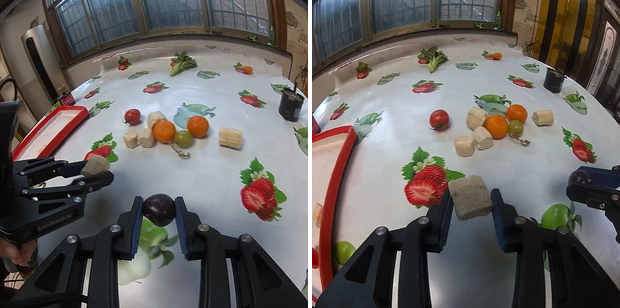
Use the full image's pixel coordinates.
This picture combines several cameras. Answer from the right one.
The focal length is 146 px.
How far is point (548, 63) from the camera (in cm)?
107.4
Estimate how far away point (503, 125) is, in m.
0.203
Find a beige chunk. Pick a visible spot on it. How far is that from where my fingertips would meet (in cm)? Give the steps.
Where the fingertips would meet: at (471, 193), depth ≈ 13.1 cm
Beige chunk: at (470, 200), depth ≈ 10.5 cm
Forward = object depth − fingertip depth = 10.5 − 13.1 = -2.6 cm
Right of the fingertips ≈ -0.1 cm
Down from the fingertips ≈ -0.1 cm
Straight-line distance = √(forward² + right² + down²) = √((-2.6)² + (-0.1)² + (-0.1)²) = 2.6 cm
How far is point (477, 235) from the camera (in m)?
0.133
